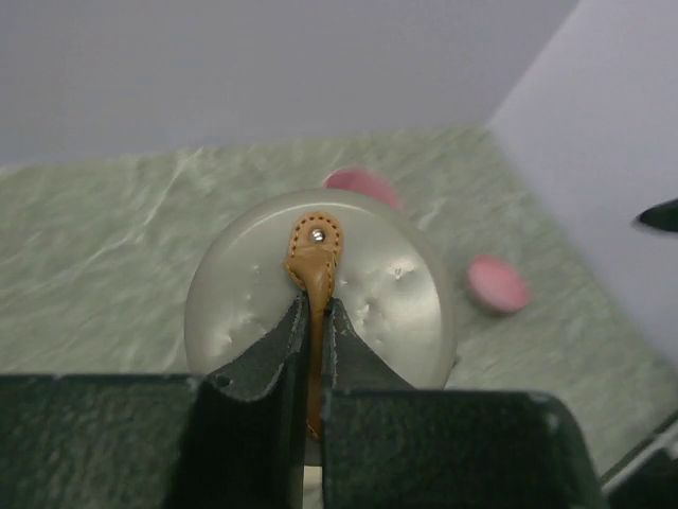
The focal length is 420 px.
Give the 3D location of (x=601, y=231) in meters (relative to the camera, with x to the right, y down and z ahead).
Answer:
(0.543, -0.052, 0.847)

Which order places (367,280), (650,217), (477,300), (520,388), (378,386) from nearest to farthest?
1. (378,386)
2. (367,280)
3. (650,217)
4. (520,388)
5. (477,300)

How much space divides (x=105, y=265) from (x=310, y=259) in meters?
0.483

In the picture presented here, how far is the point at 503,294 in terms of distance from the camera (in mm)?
716

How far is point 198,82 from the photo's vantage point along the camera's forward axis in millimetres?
589

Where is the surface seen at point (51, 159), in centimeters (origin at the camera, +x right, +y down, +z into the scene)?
(-40.7, -13.9, 58.3)

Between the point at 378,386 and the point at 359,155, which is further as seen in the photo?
the point at 359,155

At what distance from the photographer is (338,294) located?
150 mm

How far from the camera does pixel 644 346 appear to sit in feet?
2.525

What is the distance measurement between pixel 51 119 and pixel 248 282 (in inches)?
21.72

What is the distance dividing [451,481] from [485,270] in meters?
0.745

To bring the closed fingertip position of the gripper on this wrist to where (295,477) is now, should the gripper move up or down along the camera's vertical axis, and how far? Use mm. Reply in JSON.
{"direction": "down", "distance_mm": 23}

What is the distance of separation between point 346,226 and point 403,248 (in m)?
0.023

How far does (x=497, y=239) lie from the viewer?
2.617 feet

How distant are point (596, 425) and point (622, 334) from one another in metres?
0.217

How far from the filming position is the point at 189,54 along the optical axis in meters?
0.549

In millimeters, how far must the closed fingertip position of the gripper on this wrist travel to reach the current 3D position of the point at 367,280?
19

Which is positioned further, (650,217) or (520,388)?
(520,388)

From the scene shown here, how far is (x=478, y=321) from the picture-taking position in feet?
2.211

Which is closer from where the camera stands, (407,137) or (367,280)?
(367,280)

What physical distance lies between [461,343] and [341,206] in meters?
0.542

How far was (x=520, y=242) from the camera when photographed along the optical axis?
816 millimetres

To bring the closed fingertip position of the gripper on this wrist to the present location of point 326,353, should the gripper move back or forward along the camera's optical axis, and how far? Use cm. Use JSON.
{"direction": "back", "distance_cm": 5.5}

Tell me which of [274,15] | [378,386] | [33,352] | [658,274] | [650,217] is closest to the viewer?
[378,386]

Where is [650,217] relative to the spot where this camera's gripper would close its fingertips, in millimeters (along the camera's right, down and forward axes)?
(173, -39, 70)

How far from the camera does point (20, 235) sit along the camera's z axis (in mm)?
515

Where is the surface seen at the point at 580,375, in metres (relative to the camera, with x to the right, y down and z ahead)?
(0.402, 0.197, 0.681)
